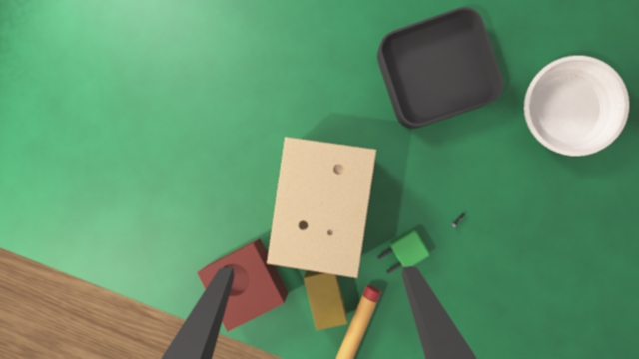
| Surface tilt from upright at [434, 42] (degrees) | 90 |
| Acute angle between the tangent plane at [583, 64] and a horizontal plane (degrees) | 56 |
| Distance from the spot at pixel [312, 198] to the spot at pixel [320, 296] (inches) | 4.6 |
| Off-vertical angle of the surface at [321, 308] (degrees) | 90 |
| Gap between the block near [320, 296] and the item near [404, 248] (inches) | 2.0 |
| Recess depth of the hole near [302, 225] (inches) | 0.3 |
